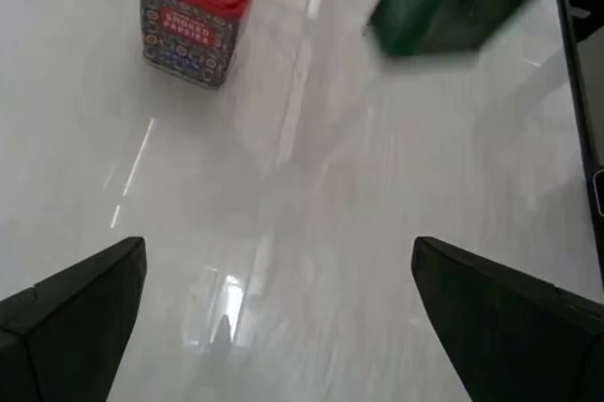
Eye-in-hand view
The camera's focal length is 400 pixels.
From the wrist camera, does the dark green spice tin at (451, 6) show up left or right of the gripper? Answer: The dark green spice tin at (451, 6)? right.
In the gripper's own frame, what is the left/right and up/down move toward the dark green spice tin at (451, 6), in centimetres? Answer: It's 6.5 cm to the right and 6.6 cm up.
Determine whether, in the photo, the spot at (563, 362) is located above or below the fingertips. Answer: In the photo, the spot at (563, 362) is below the fingertips.
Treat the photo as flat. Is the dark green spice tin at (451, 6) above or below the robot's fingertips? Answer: The dark green spice tin at (451, 6) appears above the robot's fingertips in the photo.
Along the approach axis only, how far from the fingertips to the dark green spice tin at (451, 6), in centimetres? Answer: It's 6.2 cm.
